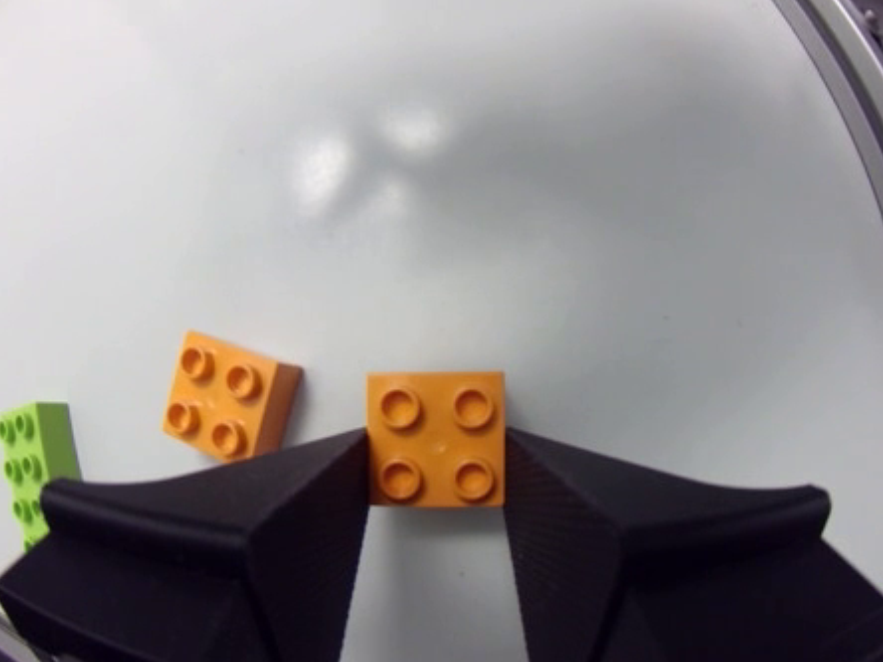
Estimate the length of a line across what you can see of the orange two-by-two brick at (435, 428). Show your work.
True size ≈ 3.2 cm
Edges: (435, 372), (435, 507)
Apparent size = 507 - 372 = 135 px
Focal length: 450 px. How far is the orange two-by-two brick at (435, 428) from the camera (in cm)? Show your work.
Depth = focal length · true size / apparent size = 450 · 3.2 / 135 = 10.7 cm
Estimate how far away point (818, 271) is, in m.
0.124
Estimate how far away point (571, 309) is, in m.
0.128
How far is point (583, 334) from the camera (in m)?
0.127
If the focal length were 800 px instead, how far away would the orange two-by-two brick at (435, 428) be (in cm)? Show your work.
Depth = focal length · true size / apparent size = 800 · 3.2 / 135 = 19.0 cm
